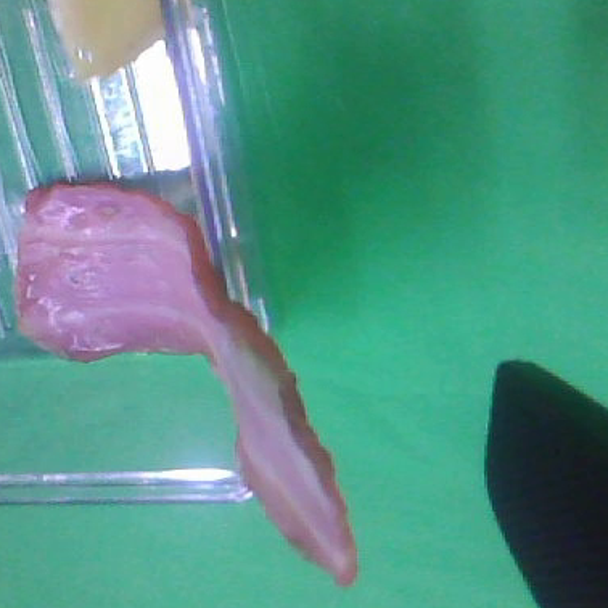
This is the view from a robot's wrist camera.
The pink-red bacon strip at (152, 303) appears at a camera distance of 19.4cm.
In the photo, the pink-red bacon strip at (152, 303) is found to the left of the gripper.
